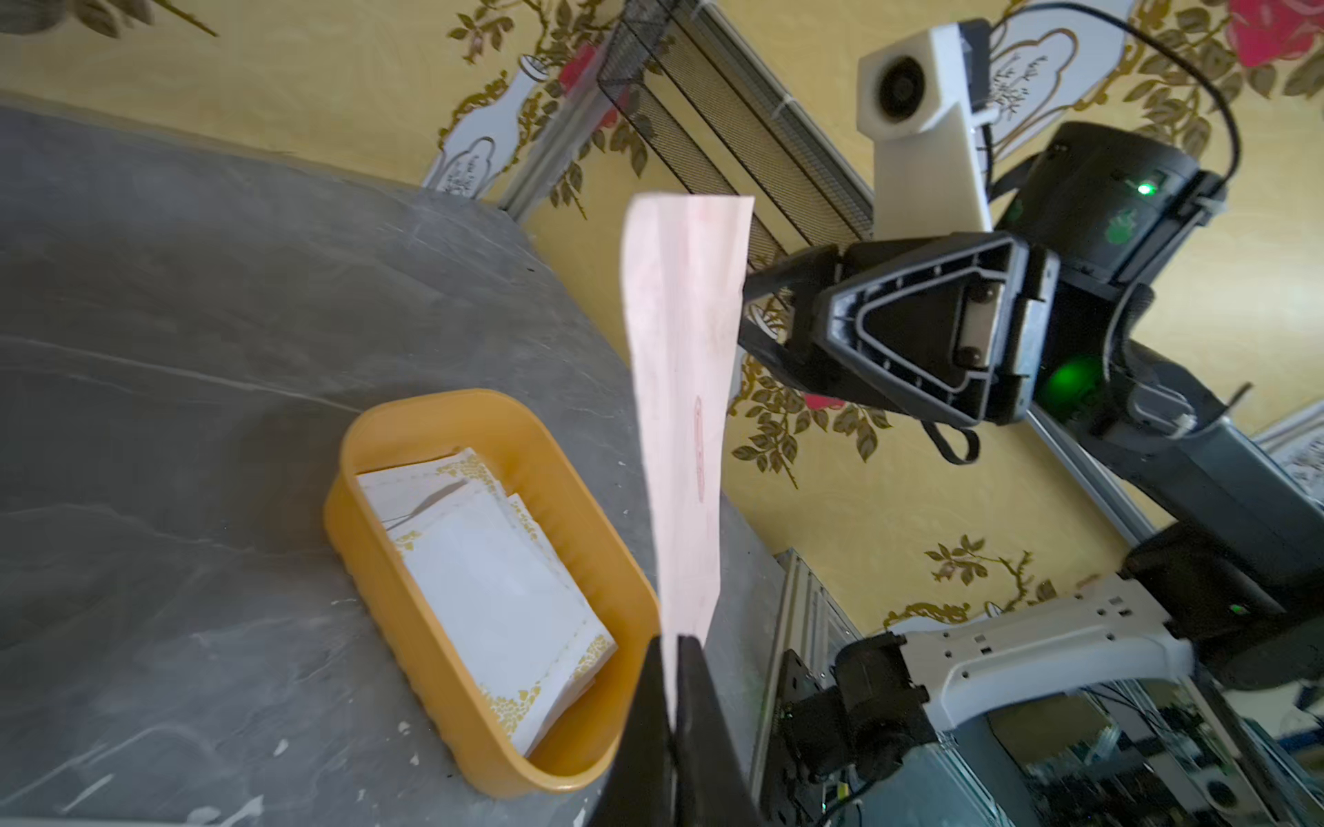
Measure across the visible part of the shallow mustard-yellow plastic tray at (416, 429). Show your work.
Actual size: about 16.1 cm
Edges: (391, 648), (607, 521)
Size in the image = sqrt((607 - 391)^2 + (648 - 521)^2) = 251 px
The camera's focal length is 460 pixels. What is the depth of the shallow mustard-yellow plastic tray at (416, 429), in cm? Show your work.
Depth = focal length * actual size / size in the image = 460 * 16.1 / 251 = 29.5 cm
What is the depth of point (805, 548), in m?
0.76
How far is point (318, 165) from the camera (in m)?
0.51
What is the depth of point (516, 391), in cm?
49.6
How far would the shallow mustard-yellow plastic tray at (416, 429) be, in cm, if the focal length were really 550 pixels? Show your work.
Depth = focal length * actual size / size in the image = 550 * 16.1 / 251 = 35.3 cm
